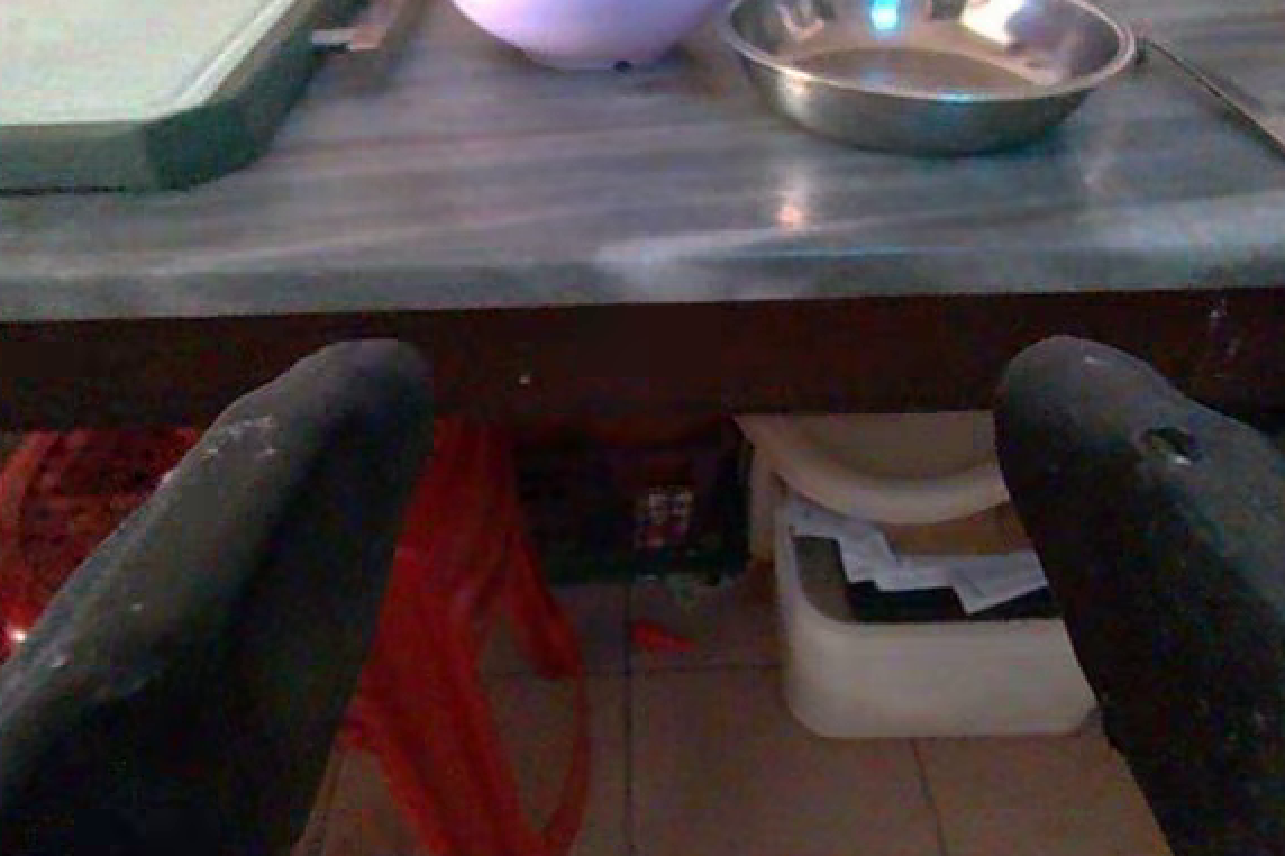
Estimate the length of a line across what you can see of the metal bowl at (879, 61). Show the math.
True span ≈ 12.4 cm
Edges: (744, 61), (1128, 61)
Apparent span = 1128 - 744 = 384 px
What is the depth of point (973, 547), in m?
0.736
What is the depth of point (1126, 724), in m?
0.076
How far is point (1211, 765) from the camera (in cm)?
6.6
